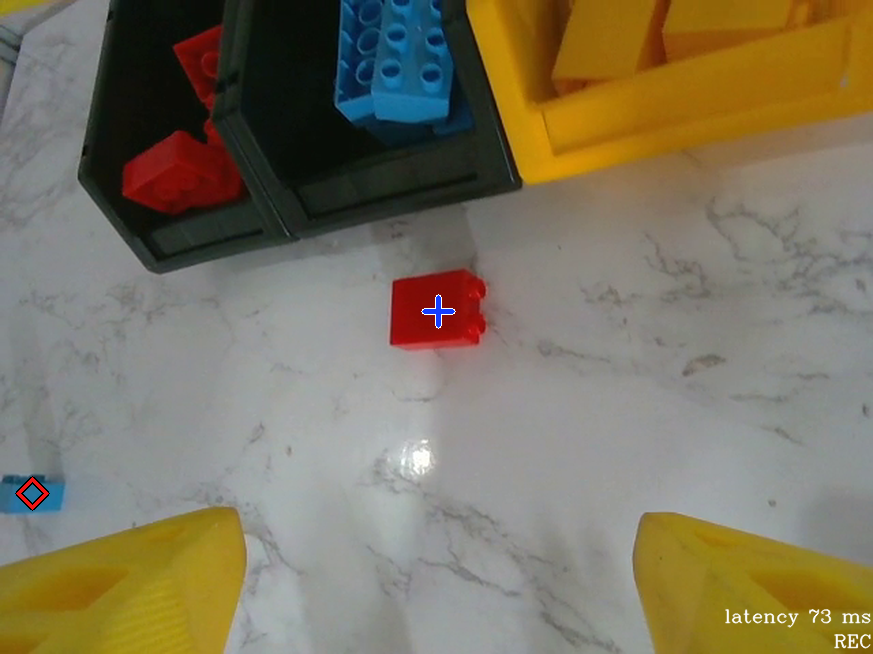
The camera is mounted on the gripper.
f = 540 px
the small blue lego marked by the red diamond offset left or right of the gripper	Left 0.277 m
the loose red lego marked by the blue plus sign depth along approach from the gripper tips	0.149 m
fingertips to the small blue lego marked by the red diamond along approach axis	0.210 m
